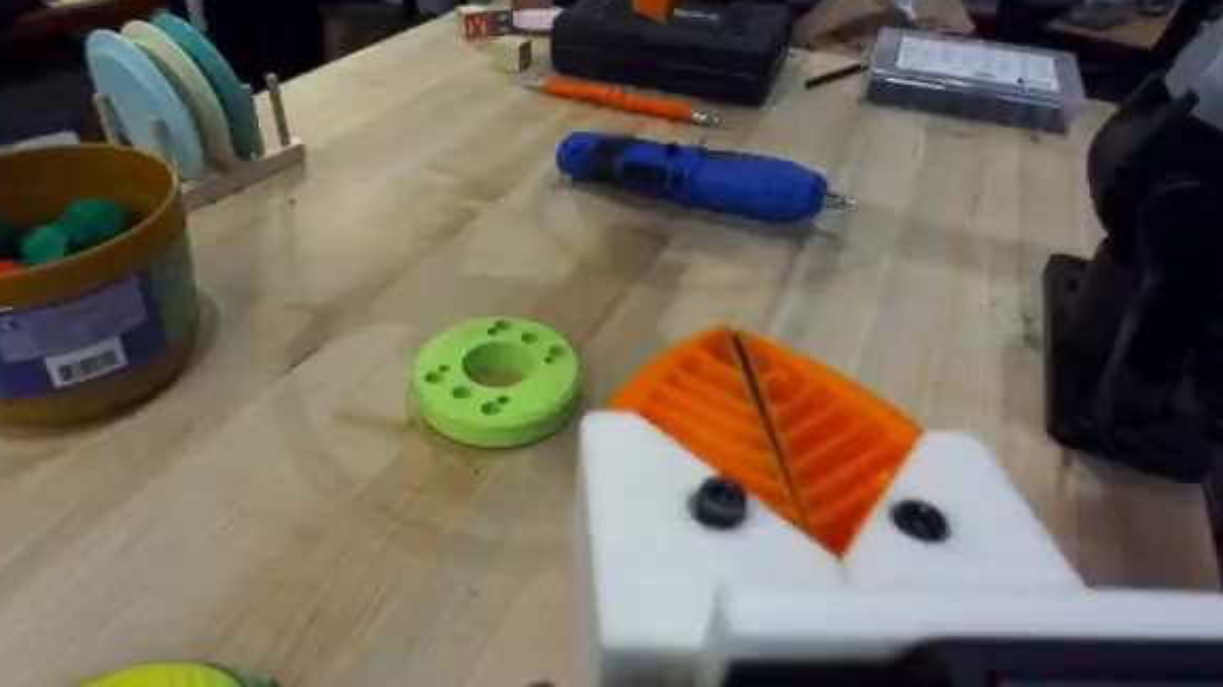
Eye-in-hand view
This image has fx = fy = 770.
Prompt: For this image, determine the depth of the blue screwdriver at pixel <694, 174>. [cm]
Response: 58.0 cm

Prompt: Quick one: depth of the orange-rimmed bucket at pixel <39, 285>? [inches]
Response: 13.3 in

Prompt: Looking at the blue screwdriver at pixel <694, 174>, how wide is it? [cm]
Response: 4.6 cm

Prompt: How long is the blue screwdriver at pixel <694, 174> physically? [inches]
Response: 8.2 in

